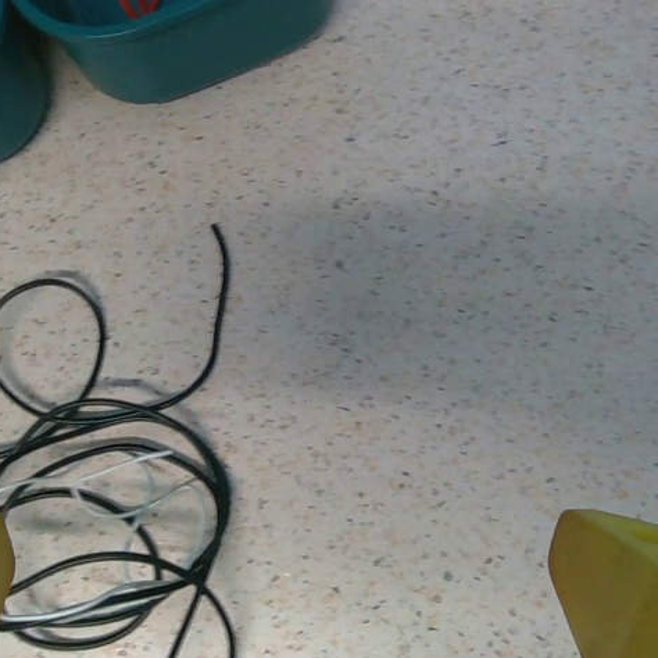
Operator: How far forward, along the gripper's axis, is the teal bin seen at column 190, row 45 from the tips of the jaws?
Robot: 21.1cm.
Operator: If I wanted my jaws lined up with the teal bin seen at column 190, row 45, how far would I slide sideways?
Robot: Left: 3.9cm.
